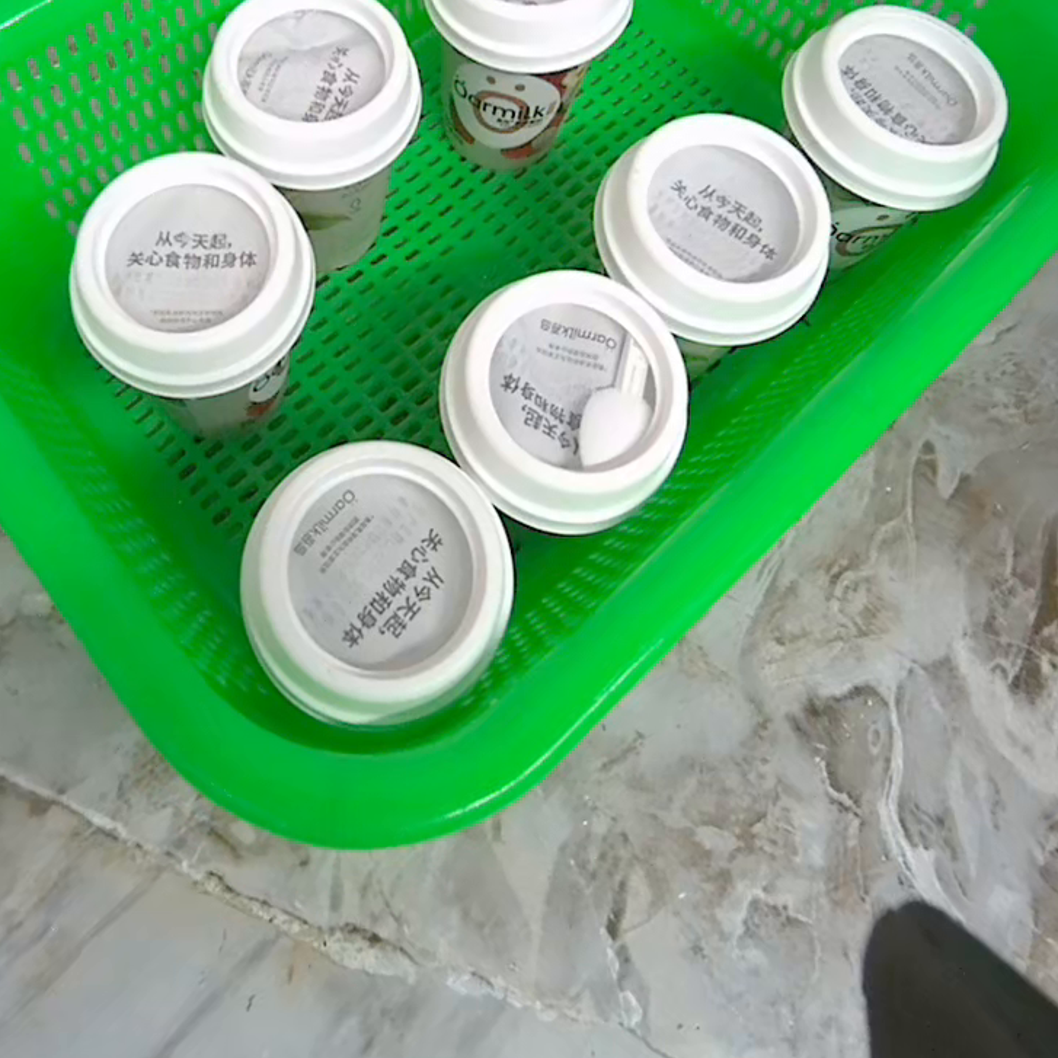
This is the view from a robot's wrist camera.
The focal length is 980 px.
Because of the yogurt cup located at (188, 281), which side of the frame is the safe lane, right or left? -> Right
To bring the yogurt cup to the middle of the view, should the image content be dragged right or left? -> Right
